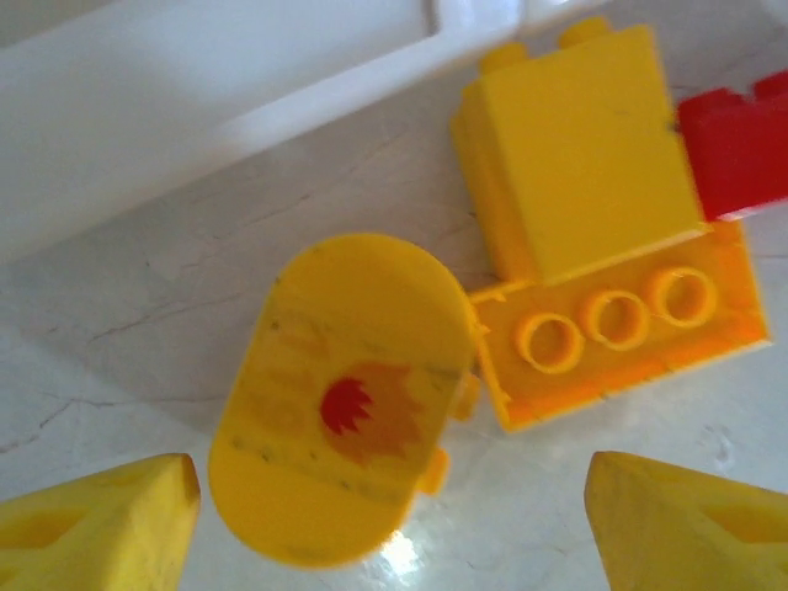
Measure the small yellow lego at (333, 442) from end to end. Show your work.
Physical size ≈ 6.2 cm
Endpoints: (286, 562), (413, 245)
Size in the image = sqrt((413 - 286)^2 + (562 - 245)^2) = 341 px
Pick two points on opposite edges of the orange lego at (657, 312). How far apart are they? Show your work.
Physical size ≈ 6.5 cm
Endpoints: (482, 363), (755, 285)
Size in the image = sqrt((755 - 482)^2 + (363 - 285)^2) = 284 px
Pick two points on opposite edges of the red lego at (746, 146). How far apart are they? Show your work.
Physical size ≈ 2.2 cm
Endpoints: (731, 91), (763, 205)
Size in the image = sqrt((763 - 731)^2 + (205 - 91)^2) = 118 px
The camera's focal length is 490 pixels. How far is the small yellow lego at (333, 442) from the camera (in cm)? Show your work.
Distance from the camera = focal length * physical size / size in the image = 490 * 6.2 / 341 = 8.9 cm
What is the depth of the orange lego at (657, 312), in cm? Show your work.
Distance from the camera = focal length * physical size / size in the image = 490 * 6.5 / 284 = 11.2 cm
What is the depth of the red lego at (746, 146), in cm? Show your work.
Distance from the camera = focal length * physical size / size in the image = 490 * 2.2 / 118 = 9.1 cm
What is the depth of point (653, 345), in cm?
10.9
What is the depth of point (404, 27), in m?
0.076
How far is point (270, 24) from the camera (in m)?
0.071
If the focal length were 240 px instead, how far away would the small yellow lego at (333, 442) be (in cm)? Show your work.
Distance from the camera = focal length * physical size / size in the image = 240 * 6.2 / 341 = 4.4 cm
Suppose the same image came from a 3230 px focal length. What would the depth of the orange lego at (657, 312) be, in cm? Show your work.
Distance from the camera = focal length * physical size / size in the image = 3230 * 6.5 / 284 = 73.9 cm
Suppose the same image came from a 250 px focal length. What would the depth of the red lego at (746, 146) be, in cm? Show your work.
Distance from the camera = focal length * physical size / size in the image = 250 * 2.2 / 118 = 4.7 cm
